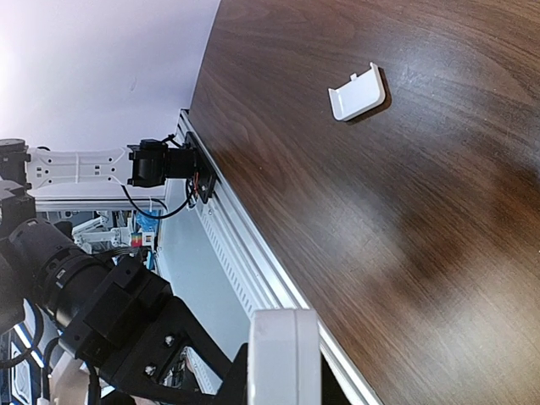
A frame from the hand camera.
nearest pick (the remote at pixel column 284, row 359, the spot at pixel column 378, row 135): The remote at pixel column 284, row 359.
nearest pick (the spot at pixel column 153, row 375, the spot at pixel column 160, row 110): The spot at pixel column 153, row 375.
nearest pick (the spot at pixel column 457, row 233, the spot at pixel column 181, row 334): The spot at pixel column 181, row 334.
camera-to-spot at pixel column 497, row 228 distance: 14.6 centimetres.
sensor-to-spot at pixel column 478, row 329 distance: 15.1 centimetres.
